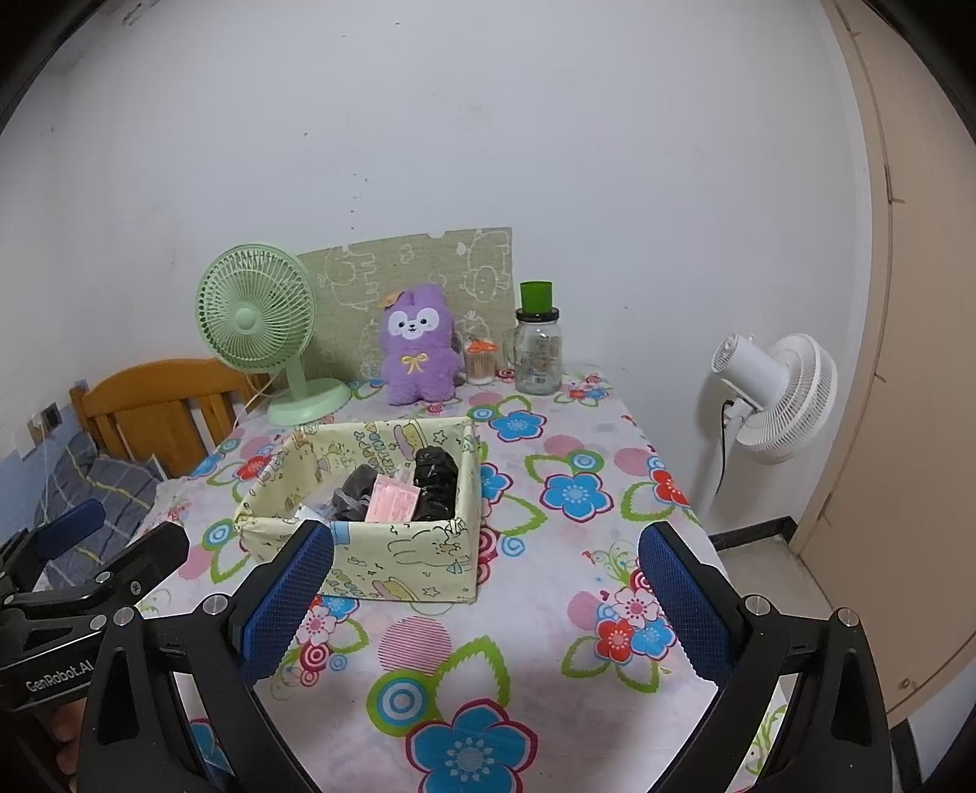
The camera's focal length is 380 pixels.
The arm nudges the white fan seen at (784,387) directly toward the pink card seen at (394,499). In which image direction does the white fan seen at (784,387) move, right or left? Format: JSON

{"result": "left"}

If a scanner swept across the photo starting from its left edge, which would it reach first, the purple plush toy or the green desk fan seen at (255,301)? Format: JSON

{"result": "the green desk fan"}

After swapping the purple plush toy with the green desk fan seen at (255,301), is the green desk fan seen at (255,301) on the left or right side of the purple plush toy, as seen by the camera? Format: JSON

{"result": "right"}

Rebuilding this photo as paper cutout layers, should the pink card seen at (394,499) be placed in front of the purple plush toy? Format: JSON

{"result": "yes"}

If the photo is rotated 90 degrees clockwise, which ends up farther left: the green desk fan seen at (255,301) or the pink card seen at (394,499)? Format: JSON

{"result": "the pink card"}

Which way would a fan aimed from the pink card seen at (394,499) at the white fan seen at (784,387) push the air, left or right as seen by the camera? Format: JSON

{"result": "right"}

